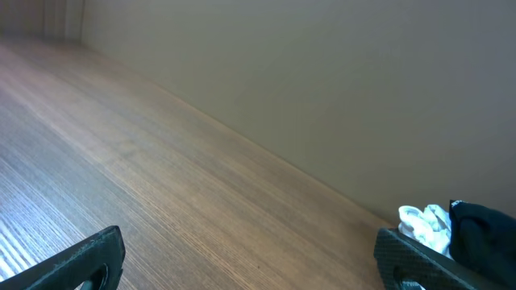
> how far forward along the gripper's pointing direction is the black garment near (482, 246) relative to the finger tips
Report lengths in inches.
7.6 inches
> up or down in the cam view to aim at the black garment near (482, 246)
down
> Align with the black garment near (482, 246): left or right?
right
